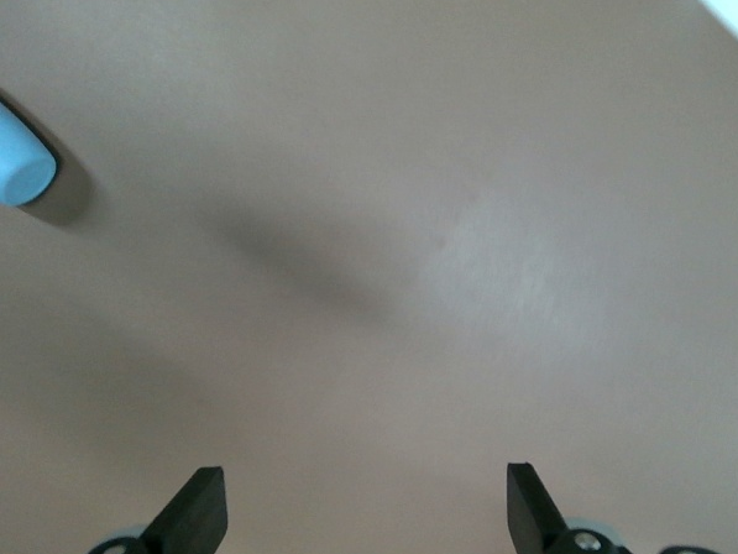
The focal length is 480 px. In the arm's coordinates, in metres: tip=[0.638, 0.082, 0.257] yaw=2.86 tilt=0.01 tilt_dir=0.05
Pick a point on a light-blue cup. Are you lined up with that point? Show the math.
Light-blue cup: pixel (29, 166)
Going straight down, the gripper lands at: (387, 333)
Gap right in the image: about -0.264 m
Gap up in the image: about 0.138 m
Image right, in the arm's axes = (cos(yaw), sin(yaw)) = (cos(2.86), sin(2.86)) = (-0.961, 0.278)
Image up, in the arm's axes = (-sin(yaw), cos(yaw)) = (-0.278, -0.961)
Move = gap right * image right + gap up * image up = -0.264 * (-0.961, 0.278) + 0.138 * (-0.278, -0.961) = (0.215, -0.206) m
New position = tip + move = (0.638, 0.082) + (0.215, -0.206) = (0.853, -0.124) m
Distance to move = sqrt(0.215^2 + (-0.206)^2) = 0.298 m
Lined up (within 0.02 m)? 0.298 >= 0.02, so no
